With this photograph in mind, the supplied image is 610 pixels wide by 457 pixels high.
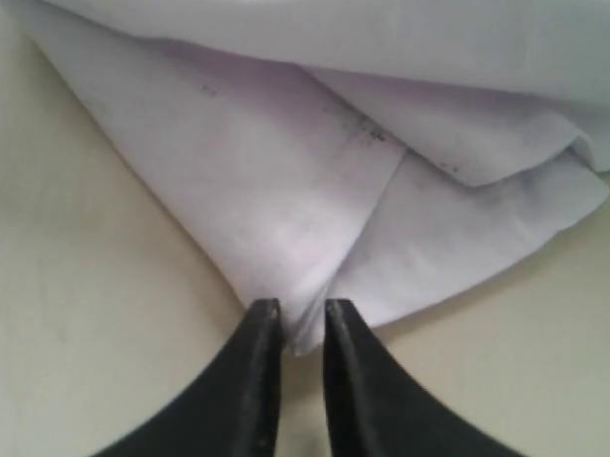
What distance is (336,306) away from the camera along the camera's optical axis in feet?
0.363

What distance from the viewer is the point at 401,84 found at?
0.151m

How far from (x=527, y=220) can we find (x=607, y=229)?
3.9cm

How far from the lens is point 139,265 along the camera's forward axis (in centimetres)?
13.8

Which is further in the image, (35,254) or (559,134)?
(559,134)

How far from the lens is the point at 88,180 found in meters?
0.145

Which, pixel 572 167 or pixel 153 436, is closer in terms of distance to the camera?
pixel 153 436

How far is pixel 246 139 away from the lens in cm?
14.9

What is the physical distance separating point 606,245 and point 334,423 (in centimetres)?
12.6

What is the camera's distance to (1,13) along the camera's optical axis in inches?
6.43

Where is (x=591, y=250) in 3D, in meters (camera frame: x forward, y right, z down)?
(0.170, 0.098, 0.007)

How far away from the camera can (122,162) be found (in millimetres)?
148

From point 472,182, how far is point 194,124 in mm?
88

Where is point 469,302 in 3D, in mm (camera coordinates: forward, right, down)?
(151, 50, 23)

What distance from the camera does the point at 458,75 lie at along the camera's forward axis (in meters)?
0.138

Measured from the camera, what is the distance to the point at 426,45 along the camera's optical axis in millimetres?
130

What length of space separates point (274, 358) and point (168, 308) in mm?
49

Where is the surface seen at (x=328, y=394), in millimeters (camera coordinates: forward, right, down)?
(111, 5, 37)

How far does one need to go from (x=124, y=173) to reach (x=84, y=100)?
1.02 inches

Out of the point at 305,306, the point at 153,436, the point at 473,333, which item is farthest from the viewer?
the point at 473,333

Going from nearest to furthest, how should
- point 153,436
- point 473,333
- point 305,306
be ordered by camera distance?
1. point 153,436
2. point 305,306
3. point 473,333

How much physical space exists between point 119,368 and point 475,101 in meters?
0.130

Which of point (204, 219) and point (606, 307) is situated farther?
point (606, 307)
